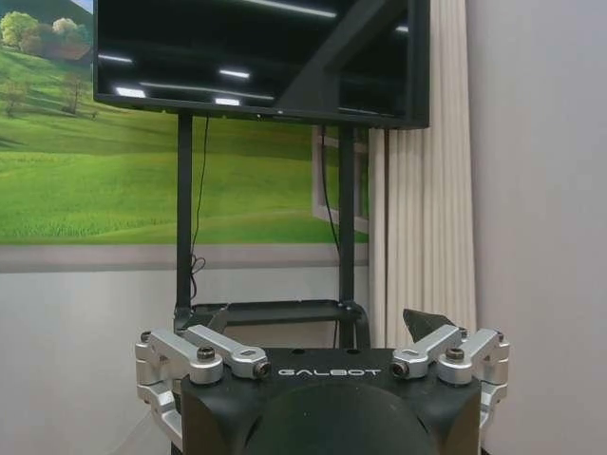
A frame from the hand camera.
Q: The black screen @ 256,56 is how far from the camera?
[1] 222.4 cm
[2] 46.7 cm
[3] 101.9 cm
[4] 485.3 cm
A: 3
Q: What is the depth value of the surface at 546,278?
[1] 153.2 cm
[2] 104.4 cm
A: 2
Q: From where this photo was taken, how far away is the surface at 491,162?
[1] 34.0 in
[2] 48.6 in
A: 2
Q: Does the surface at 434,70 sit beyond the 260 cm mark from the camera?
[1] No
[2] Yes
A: 1
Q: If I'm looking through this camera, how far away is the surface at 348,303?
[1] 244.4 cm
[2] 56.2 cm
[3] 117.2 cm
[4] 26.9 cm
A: 3
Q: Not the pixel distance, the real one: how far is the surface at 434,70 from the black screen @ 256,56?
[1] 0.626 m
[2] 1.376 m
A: 1
